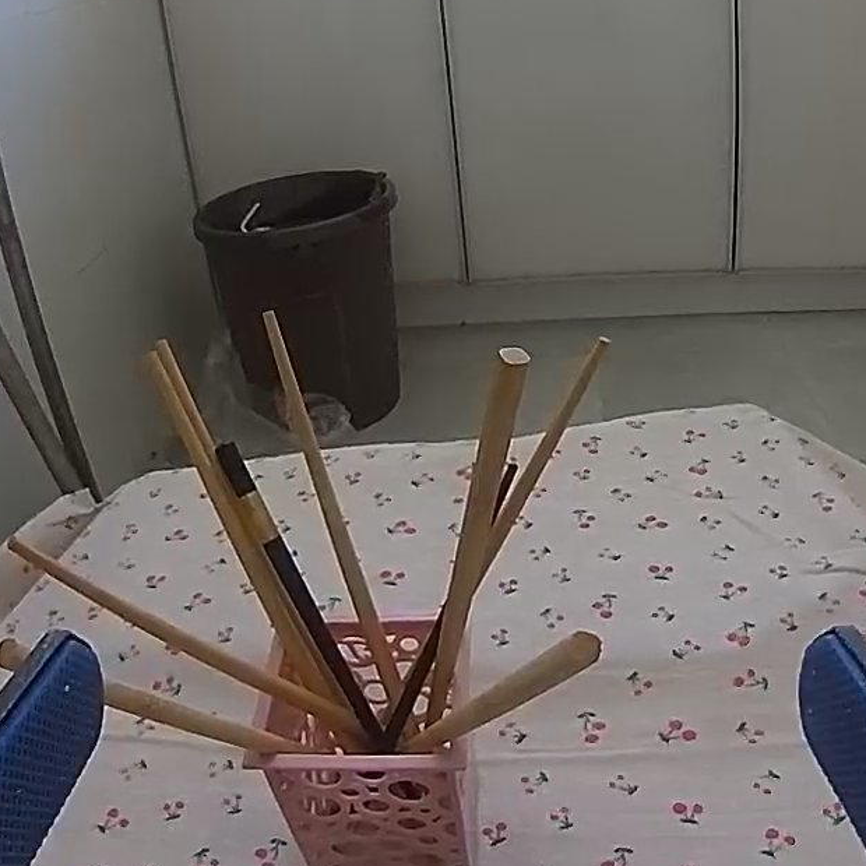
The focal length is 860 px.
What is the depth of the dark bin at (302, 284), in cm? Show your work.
Physical size ≈ 23.1 cm
Edge pixels: (215, 301), (395, 298)
Size in the image = sqrt((395 - 215)^2 + (301 - 298)^2) = 180 px
Depth = focal length * physical size / size in the image = 860 * 23.1 / 180 = 110.4 cm
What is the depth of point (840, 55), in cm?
107.5
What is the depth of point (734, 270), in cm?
127.0
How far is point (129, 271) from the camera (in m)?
1.05
